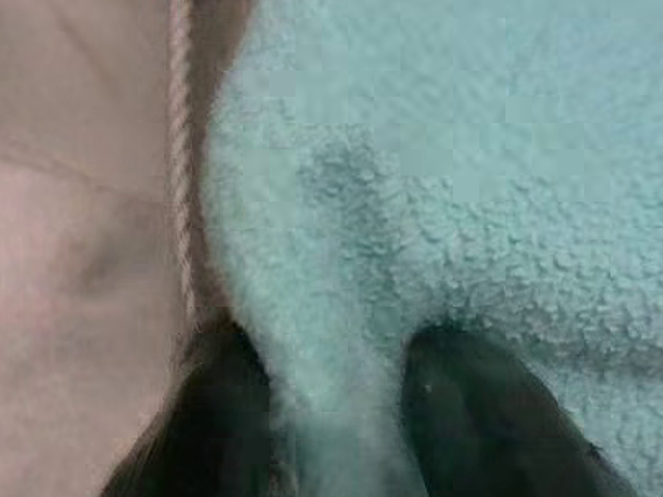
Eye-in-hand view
Is the spot at (x=33, y=328) in excess of 0.2 m from the lens? (yes/no)
=> yes
Please tell me the depth of the spot at (x=457, y=189) as seen from the camera. Use meters. Tell me briefly.
=> Relative to the camera, the spot at (x=457, y=189) sits at a depth of 0.09 m.
What's the camera's distance to the spot at (x=304, y=401)? Use meters. Tell me briefly.
=> From the lens, the spot at (x=304, y=401) is about 0.08 m away.
